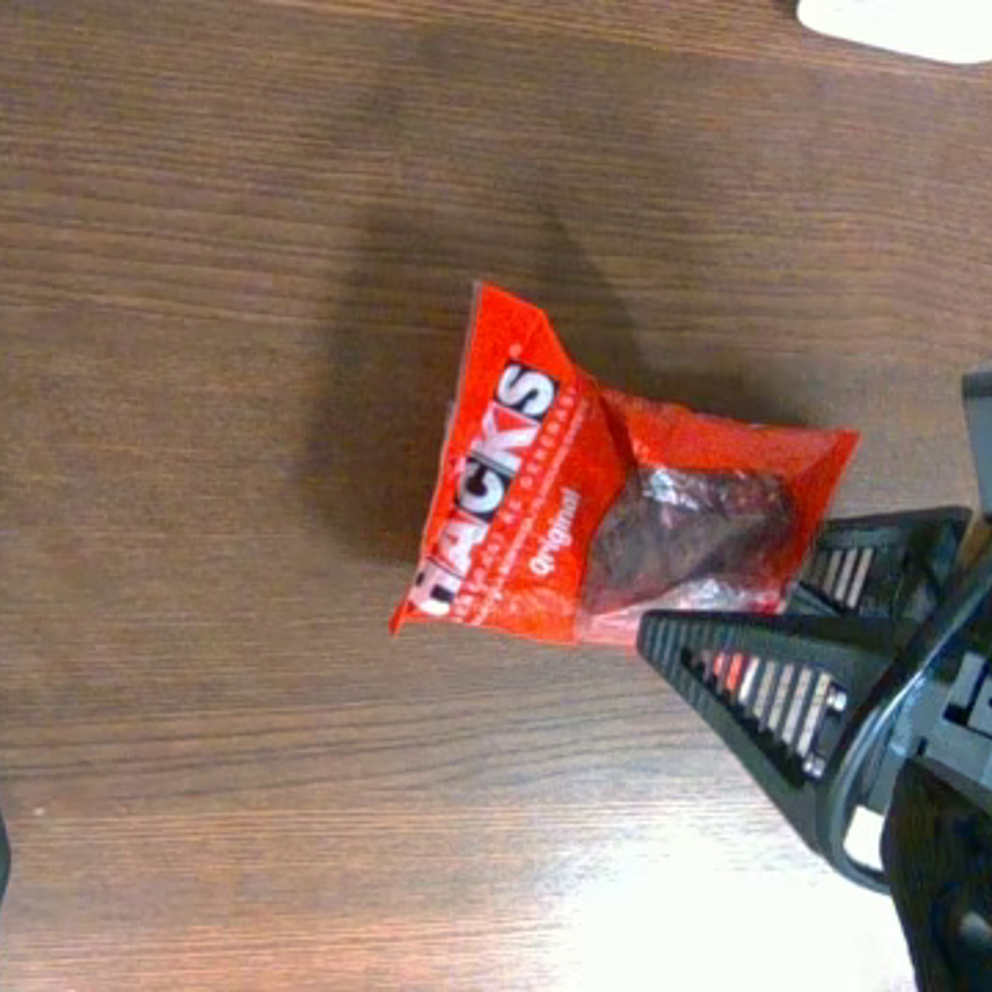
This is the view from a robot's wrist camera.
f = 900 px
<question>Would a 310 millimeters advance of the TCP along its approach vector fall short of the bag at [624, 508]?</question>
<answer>no</answer>
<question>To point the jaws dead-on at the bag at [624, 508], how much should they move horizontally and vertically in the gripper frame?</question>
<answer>right by 58 millimeters, down by 64 millimeters</answer>
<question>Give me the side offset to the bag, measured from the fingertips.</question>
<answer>right by 58 millimeters</answer>
